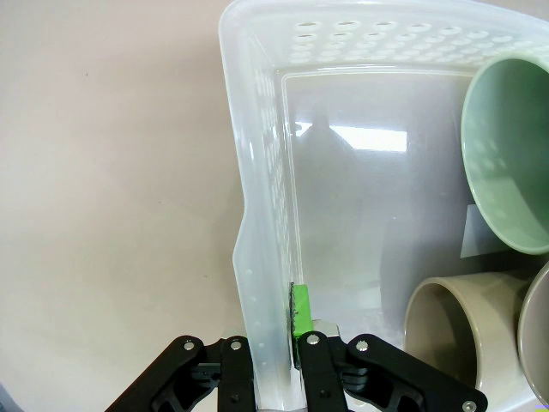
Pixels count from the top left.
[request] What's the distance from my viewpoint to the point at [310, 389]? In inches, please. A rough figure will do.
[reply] 3
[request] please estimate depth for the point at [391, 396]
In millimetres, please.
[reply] 82
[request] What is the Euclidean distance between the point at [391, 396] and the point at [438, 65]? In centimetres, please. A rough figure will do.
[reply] 15
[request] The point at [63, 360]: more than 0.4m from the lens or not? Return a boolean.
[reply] False
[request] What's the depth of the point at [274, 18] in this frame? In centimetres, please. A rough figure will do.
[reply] 9
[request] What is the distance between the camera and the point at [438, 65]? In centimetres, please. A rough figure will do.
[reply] 13
